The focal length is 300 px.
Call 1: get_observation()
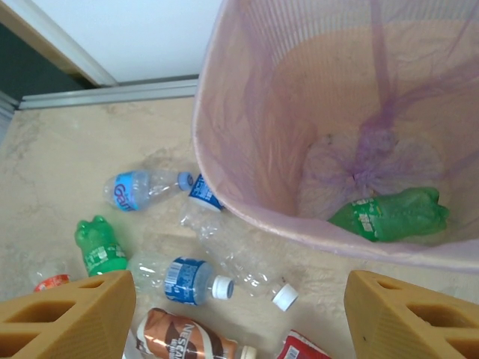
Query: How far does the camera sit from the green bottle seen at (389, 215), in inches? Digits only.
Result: 13.9
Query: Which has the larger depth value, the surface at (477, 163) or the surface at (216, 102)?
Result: surface at (477, 163)
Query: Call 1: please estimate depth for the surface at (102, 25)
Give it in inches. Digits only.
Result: 23.3
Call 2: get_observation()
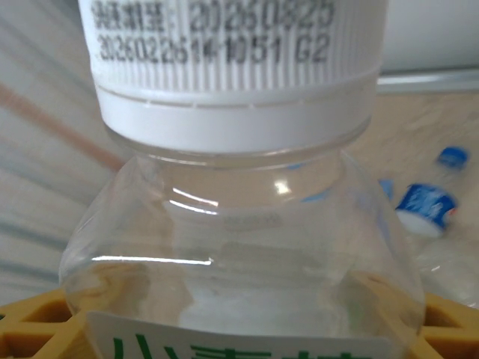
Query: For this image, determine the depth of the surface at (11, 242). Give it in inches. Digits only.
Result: 23.7
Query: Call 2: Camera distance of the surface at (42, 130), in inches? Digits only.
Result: 24.4
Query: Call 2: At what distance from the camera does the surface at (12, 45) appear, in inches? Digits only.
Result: 22.0
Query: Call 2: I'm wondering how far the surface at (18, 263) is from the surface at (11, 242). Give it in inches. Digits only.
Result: 1.9
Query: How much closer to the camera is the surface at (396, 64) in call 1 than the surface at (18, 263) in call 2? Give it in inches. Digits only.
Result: 11.2
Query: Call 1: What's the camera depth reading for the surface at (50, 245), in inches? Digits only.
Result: 22.9
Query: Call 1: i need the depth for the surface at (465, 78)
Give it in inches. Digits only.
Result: 11.8
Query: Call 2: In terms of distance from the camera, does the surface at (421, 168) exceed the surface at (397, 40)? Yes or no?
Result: no
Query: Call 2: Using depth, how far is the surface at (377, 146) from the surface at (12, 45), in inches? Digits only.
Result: 27.1
